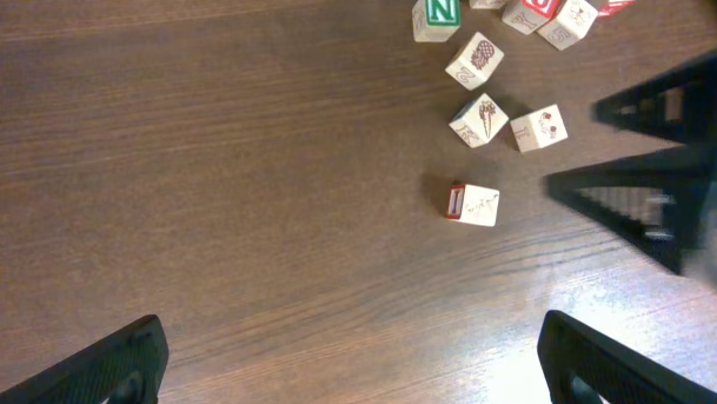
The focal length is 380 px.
Camera-wise, pixel <160, 277> or pixel <107, 393>, which is closer?
pixel <107, 393>

Find the depth of pixel <519, 323>. I need it in cm. Digits only.
34.8

What's the distance from my viewpoint to pixel <201, 123> in cm? Digits only.
30.2

